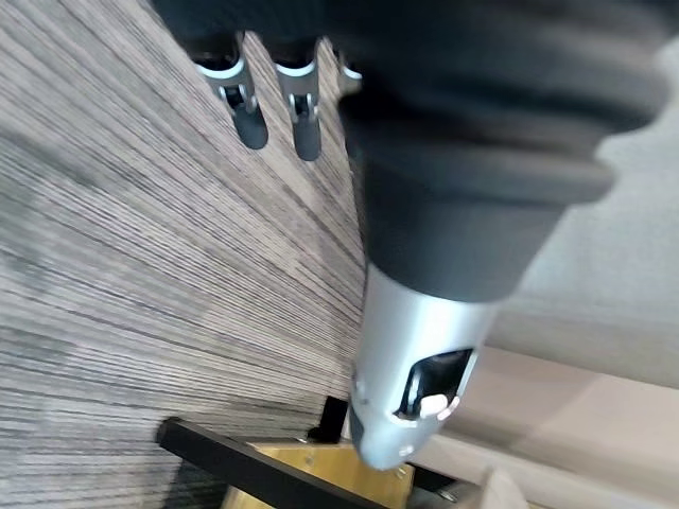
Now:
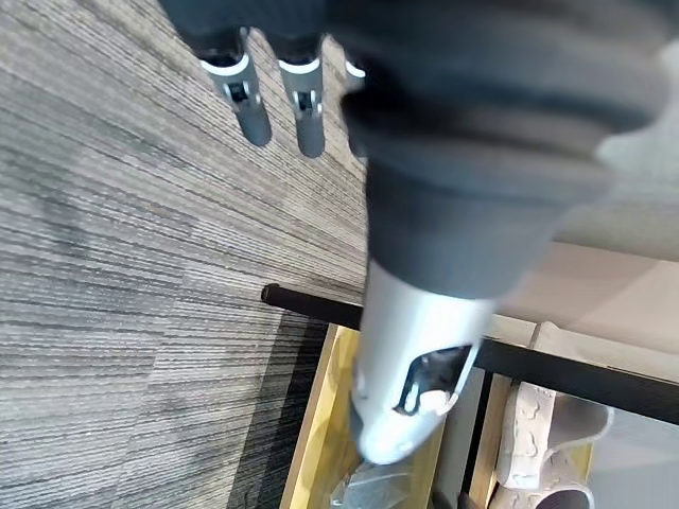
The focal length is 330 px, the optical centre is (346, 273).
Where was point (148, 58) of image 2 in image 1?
[41, 168]
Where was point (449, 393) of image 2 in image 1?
on the gripper
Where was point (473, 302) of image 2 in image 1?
on the gripper
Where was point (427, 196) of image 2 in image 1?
on the gripper
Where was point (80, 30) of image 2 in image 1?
out of view
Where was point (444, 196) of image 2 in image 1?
on the gripper
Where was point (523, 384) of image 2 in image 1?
out of view
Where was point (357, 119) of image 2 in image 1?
on the gripper
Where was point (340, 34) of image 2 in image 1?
on the gripper
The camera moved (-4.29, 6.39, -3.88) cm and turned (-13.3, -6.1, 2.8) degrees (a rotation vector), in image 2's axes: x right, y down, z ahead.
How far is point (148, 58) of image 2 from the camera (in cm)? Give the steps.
In image 1: (41, 168)
Lens distortion: small
Without the rotation = (41, 168) rotated by (13.3, 6.1, -2.8) degrees = (69, 105)
Disparity in x = 69 - 148 = -79 px
Pixels from centre = 69 - 346 = -277 px
Depth = (focal length × move right - pixels from centre × move ahead) / disparity = (330 × (-4.29) - (-277) × (-3.88)) / (-79) = (-1415.7 - 1074.76) / (-79) = -2490.46 / (-79) = 31.5 cm
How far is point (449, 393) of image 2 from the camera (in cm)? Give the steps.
In image 1: it moves with the camera, so can't triangulate
Depth by eye ≈ 9.1 cm
